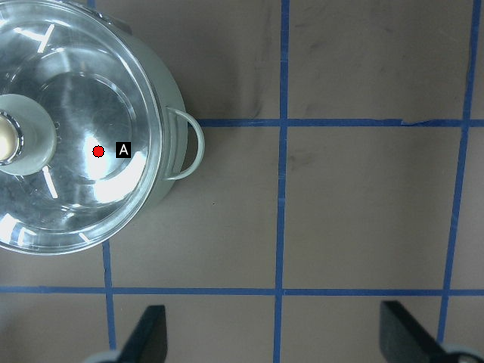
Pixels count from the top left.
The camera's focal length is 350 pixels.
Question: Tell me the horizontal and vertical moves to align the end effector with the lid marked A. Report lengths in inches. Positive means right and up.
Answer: [-7.4, +2.7]

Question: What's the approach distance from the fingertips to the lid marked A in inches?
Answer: 10.7

